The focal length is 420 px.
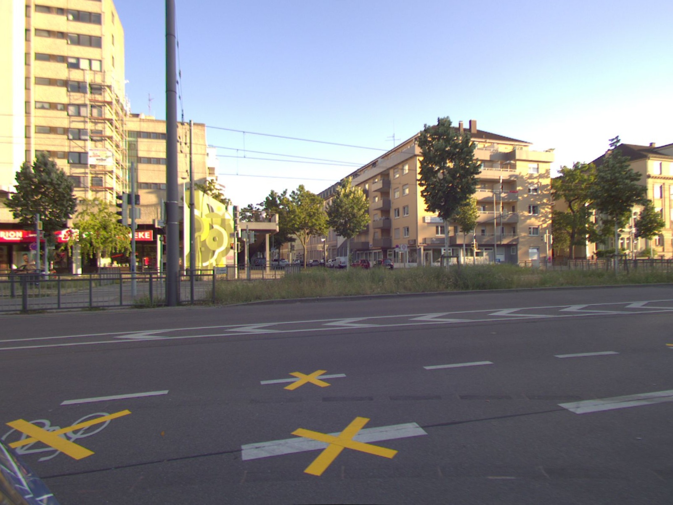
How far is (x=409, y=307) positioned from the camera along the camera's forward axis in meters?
10.8

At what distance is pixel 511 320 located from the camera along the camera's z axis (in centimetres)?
844

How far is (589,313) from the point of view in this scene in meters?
9.26

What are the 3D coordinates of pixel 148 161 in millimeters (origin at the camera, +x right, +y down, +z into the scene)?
(-26529, -12505, 59749)

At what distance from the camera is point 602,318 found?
8.76 meters

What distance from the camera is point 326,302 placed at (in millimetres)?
12106

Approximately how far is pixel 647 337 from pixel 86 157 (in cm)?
5919

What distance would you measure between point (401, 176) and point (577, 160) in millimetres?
22719

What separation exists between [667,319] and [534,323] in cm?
294

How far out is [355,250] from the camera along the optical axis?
73831 millimetres

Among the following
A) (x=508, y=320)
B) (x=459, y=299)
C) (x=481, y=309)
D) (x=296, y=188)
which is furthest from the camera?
(x=296, y=188)

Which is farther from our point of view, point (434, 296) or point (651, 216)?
point (651, 216)

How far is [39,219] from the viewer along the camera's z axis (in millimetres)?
22268

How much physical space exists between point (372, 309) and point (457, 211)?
7.13 metres

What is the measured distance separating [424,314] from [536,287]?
706 centimetres

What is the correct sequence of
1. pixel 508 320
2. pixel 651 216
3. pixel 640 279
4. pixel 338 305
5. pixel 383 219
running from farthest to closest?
pixel 383 219 → pixel 651 216 → pixel 640 279 → pixel 338 305 → pixel 508 320

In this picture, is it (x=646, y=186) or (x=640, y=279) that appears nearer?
(x=640, y=279)

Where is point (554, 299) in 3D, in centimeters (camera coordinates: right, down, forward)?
(623, 131, 1189)

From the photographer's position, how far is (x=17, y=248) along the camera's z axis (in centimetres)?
4461

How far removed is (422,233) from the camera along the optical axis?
5272cm

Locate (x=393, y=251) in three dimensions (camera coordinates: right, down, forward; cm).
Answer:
(723, -7, 5268)

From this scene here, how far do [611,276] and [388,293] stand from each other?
32.5 ft

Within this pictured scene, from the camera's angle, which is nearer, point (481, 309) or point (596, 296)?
point (481, 309)
